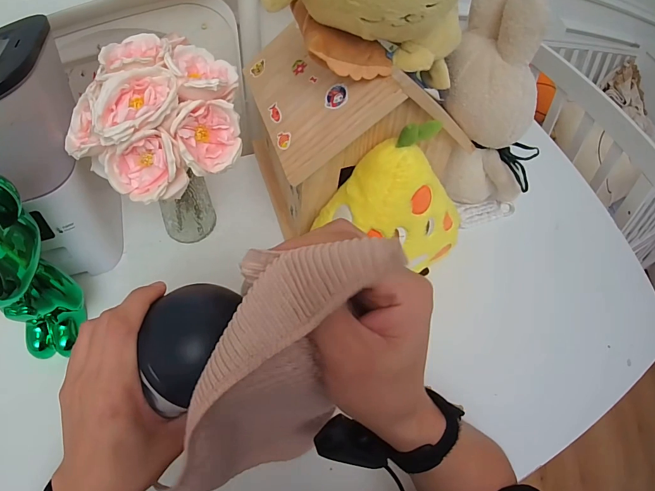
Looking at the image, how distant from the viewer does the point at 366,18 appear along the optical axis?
0.912ft

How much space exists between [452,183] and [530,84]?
7.17 inches

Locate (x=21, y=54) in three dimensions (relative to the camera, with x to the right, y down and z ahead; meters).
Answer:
(-0.267, -0.173, 0.239)

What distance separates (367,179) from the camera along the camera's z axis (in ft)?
1.289

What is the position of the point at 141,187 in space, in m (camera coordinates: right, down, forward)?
(-0.174, -0.055, 0.337)

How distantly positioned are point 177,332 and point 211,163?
0.672ft

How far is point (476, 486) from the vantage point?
10.57 inches

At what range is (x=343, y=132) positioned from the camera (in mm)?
363

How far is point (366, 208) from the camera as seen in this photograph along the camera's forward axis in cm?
39.6

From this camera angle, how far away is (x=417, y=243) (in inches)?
16.86

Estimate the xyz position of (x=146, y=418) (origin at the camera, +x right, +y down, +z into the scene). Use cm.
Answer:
(-10.1, 10.5, 19.5)

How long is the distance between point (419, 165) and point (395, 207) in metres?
0.049

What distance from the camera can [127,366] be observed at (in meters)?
0.188

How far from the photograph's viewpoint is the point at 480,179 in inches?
20.50

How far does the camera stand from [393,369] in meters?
0.193

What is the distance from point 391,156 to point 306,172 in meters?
0.086

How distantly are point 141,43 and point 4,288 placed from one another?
0.949 ft
